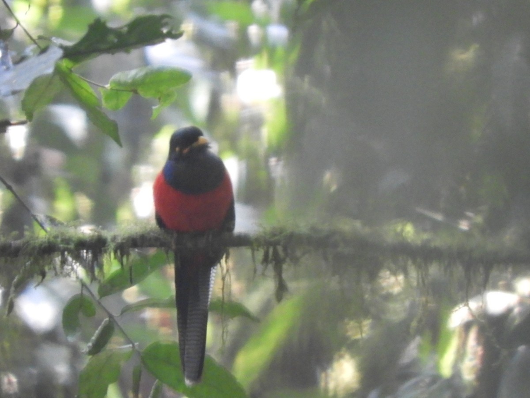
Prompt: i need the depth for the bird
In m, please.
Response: 0.95 m

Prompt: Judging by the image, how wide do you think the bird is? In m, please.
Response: 0.07 m

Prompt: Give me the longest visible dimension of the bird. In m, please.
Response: 0.27 m

